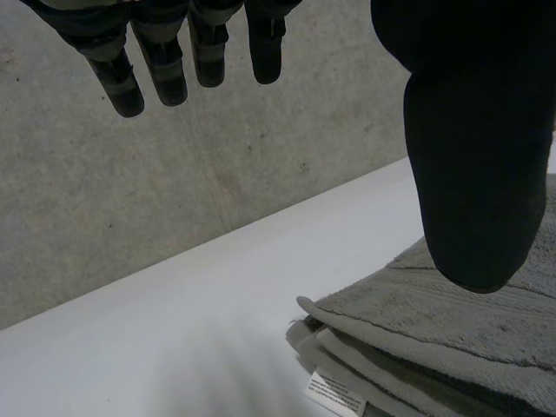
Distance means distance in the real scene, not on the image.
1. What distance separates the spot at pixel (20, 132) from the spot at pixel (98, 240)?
217mm
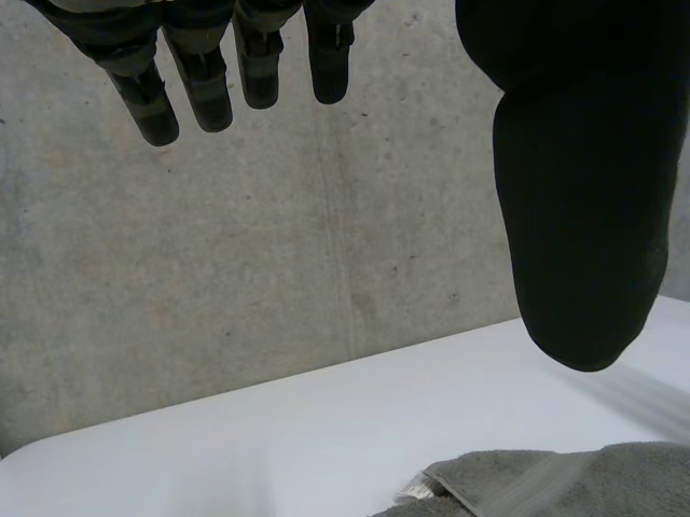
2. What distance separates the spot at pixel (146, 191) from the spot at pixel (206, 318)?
222mm
